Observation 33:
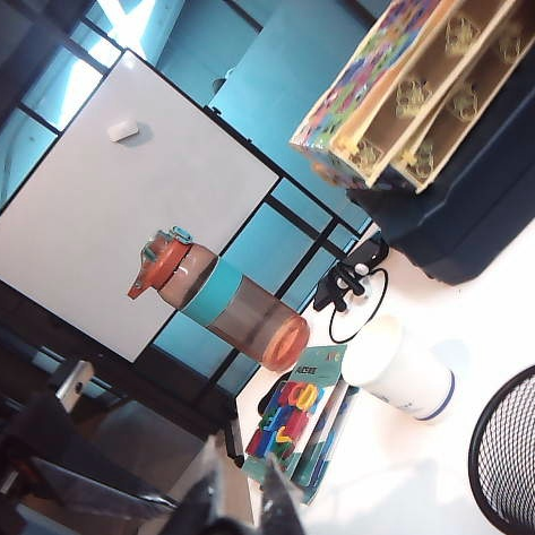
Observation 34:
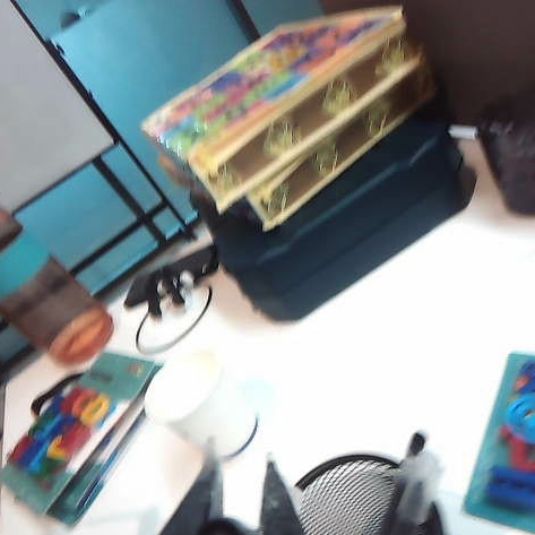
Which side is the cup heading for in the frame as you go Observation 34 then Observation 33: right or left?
right
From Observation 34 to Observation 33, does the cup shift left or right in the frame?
right
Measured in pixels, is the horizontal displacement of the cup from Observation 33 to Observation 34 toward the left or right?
left
